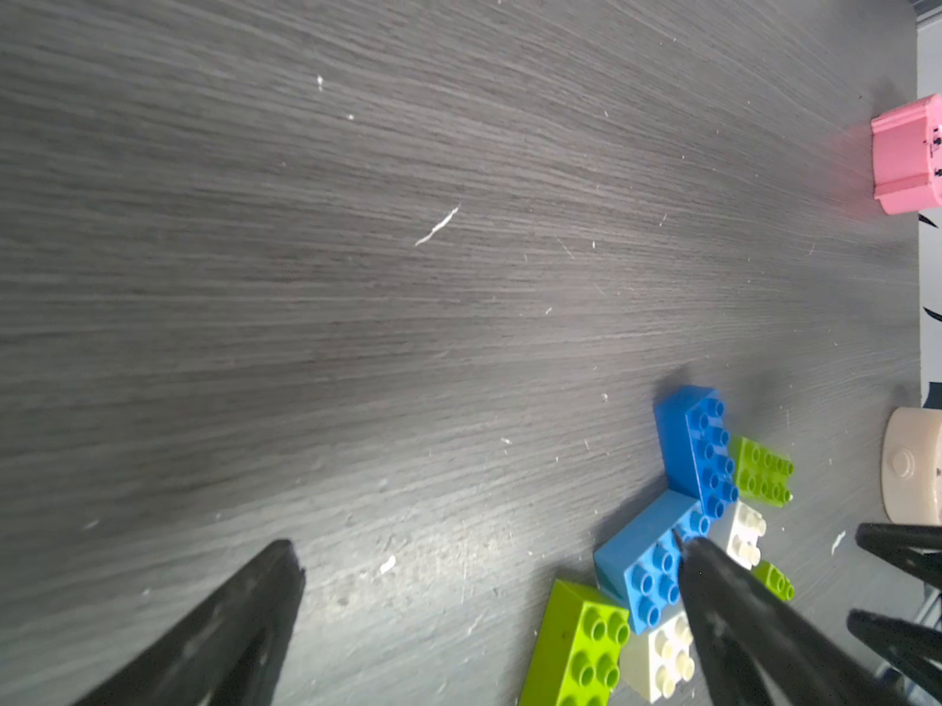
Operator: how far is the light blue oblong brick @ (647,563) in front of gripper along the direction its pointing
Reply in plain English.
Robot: The light blue oblong brick @ (647,563) is 2.2 inches ahead.
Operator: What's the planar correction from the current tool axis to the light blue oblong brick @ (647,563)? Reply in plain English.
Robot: Translate 3.0 inches right and 3.1 inches down.
